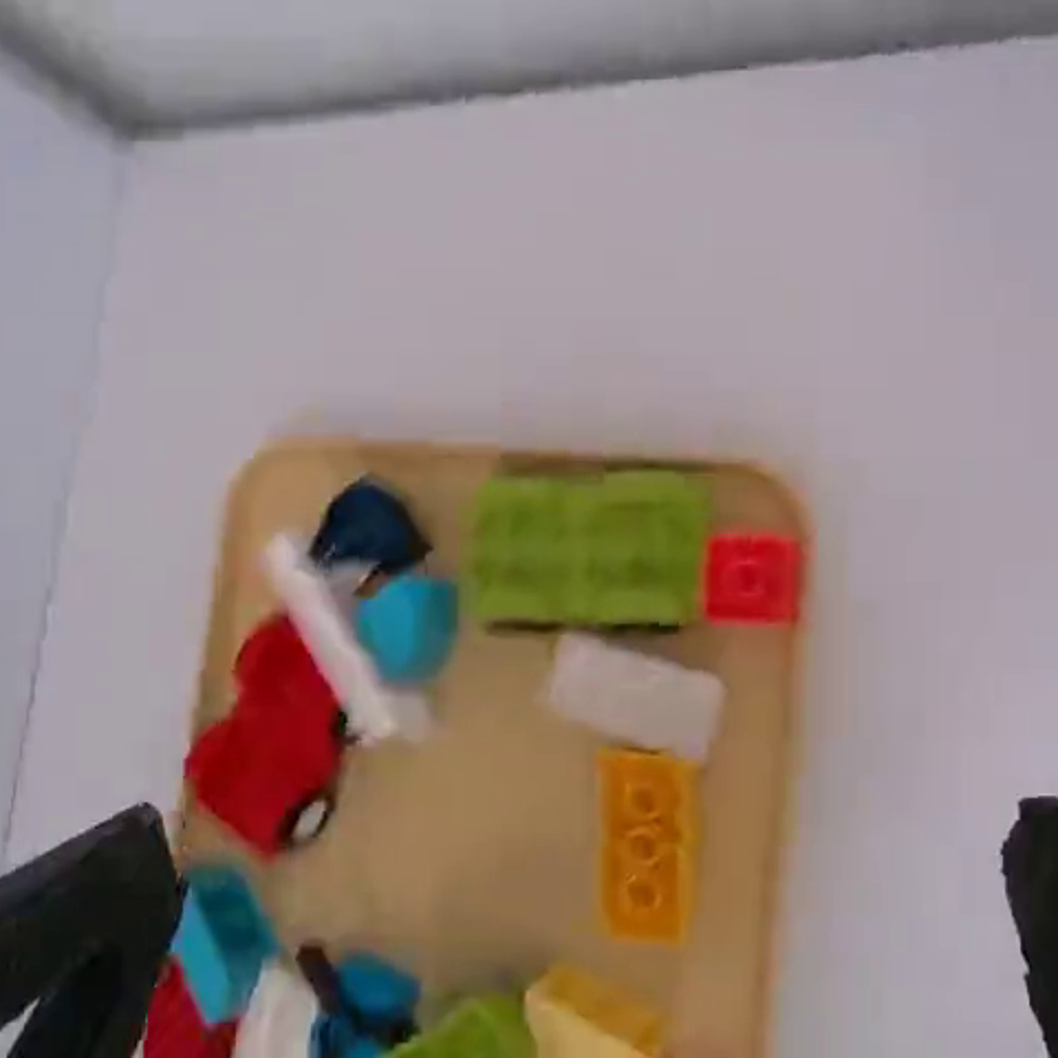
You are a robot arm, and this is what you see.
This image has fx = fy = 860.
Report the depth value at the green block located at x=589, y=547.
32.2 cm
Quick question, how long is the orange block located at x=649, y=845?
6.6 cm
Out of the orange block located at x=649, y=845 and the red car, which is closer in?
The orange block
Find the distance between the small red block located at x=752, y=576 and the camera.
30.4 cm
What does the small red block located at x=752, y=576 measure across?
3.5 cm
Before I pick it up, is the orange block located at x=649, y=845 wider than 1.5 cm? Return a boolean.
True
How wide does the hand have to open to take the white block located at x=631, y=695?
3.4 cm
